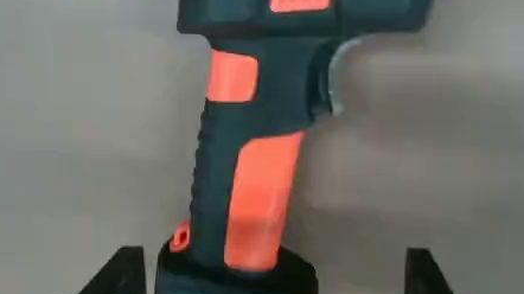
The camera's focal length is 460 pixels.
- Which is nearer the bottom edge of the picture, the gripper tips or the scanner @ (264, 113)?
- The gripper tips.
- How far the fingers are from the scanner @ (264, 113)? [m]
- 0.053 m.
